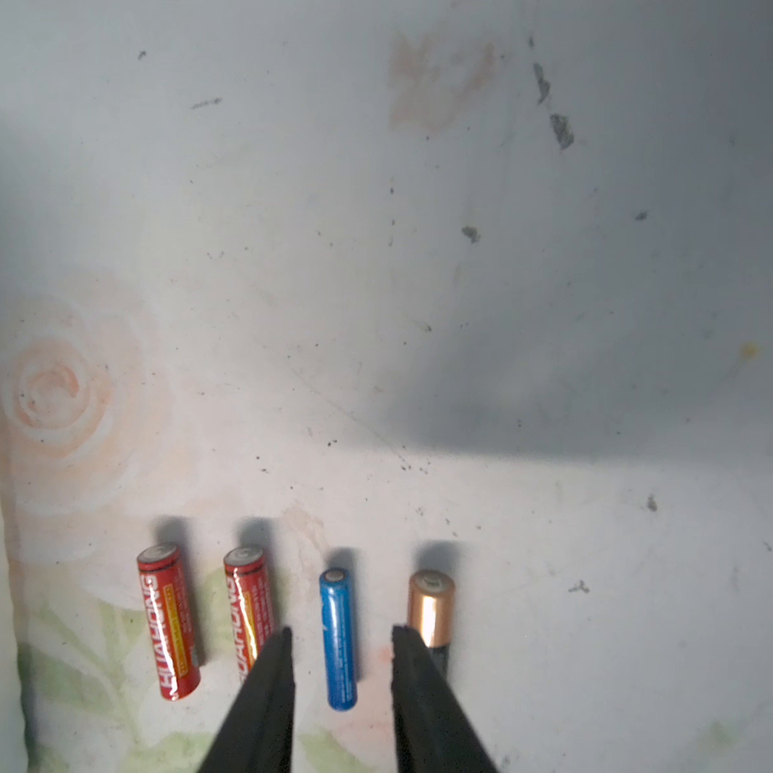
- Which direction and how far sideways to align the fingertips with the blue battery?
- 3 millimetres right
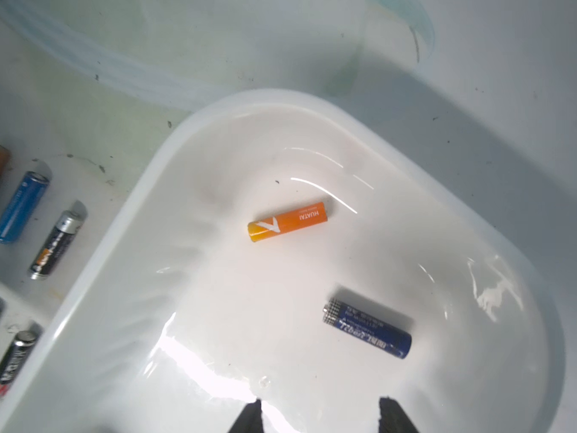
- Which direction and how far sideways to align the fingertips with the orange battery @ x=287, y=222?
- 14 millimetres left
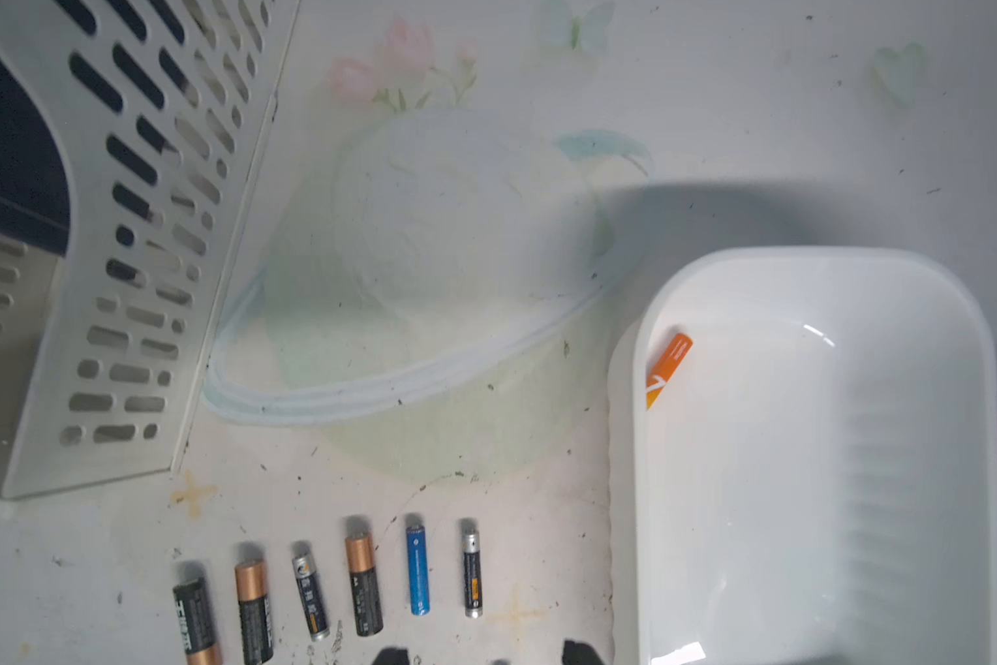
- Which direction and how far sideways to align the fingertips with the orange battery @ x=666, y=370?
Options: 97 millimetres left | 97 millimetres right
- 97 millimetres right
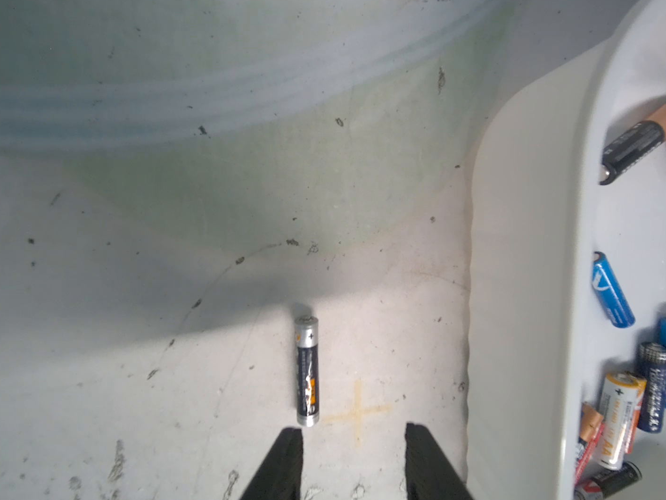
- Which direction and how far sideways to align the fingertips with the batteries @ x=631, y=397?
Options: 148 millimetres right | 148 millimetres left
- 148 millimetres right
